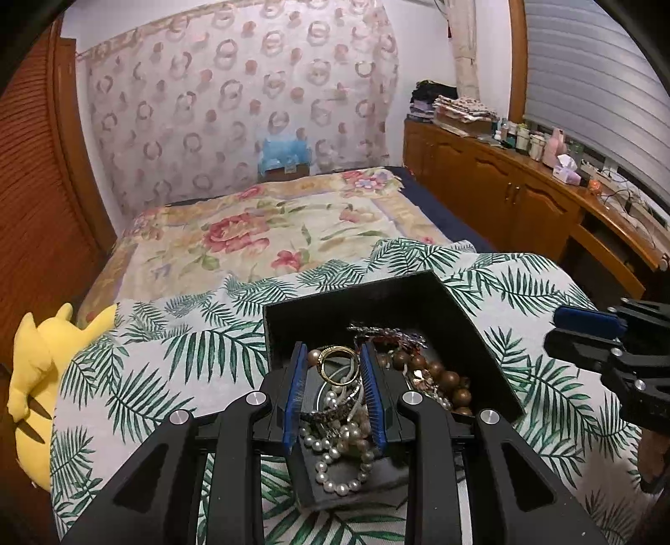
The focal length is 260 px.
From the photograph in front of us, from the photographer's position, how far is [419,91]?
150.2 centimetres

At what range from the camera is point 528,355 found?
0.613ft

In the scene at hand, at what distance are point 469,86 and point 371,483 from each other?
2.17 m

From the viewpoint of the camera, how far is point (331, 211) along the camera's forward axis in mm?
981

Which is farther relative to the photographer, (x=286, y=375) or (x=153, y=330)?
(x=153, y=330)

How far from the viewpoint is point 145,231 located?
2.958 ft

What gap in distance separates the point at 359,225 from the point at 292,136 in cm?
121.9

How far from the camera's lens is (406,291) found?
190 mm

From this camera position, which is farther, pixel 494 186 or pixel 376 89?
pixel 376 89

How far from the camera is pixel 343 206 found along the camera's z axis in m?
1.02

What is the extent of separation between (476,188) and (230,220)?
4.450 feet

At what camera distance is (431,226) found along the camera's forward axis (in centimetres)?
89.8

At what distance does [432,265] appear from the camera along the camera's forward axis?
1.587ft

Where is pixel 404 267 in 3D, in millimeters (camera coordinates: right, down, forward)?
(148, -37, 529)

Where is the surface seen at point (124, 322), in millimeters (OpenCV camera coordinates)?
(-421, 74, 385)

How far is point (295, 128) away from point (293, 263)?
139.1cm

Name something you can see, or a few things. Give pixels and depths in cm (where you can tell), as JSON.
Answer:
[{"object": "gold ring", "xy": [339, 366]}, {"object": "open black box", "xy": [465, 322], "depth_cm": 15.6}]
